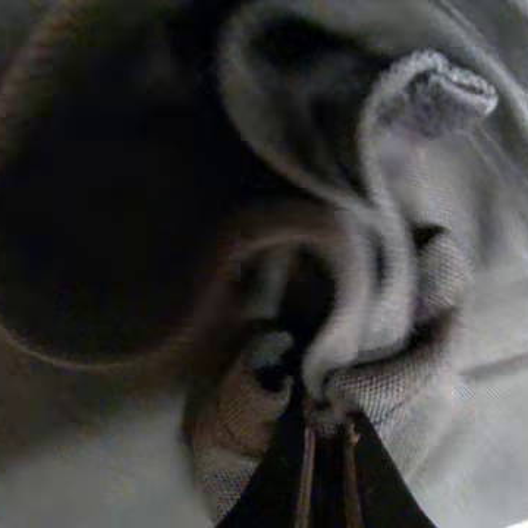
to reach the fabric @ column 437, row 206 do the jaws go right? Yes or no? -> yes
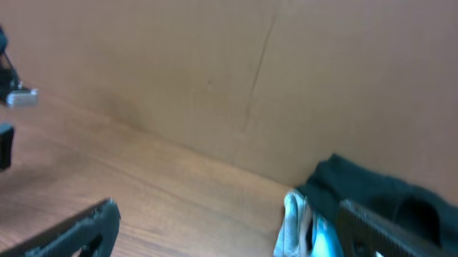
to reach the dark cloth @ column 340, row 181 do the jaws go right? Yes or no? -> yes
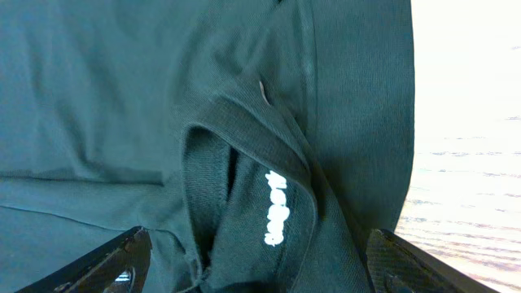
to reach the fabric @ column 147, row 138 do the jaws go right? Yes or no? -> no
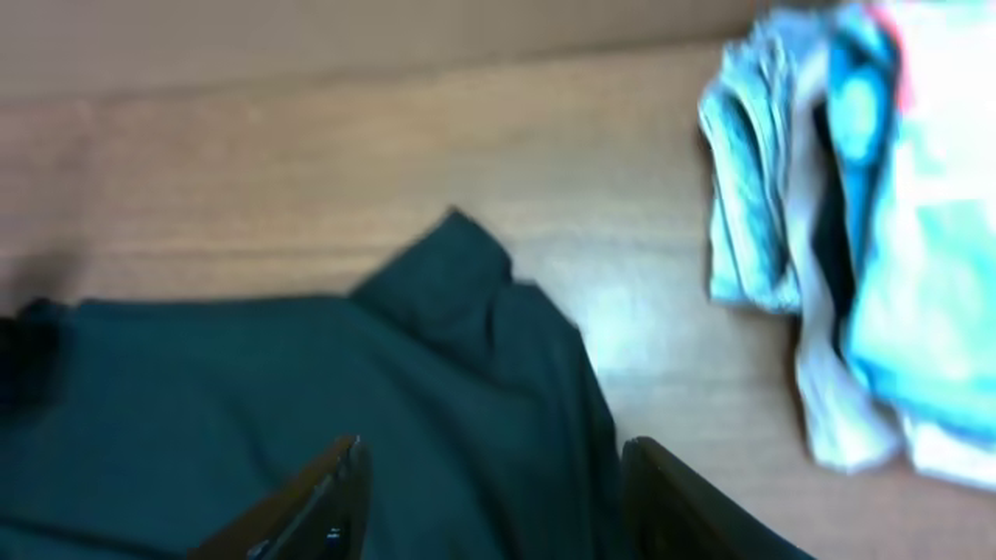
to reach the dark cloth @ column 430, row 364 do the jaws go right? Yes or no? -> no
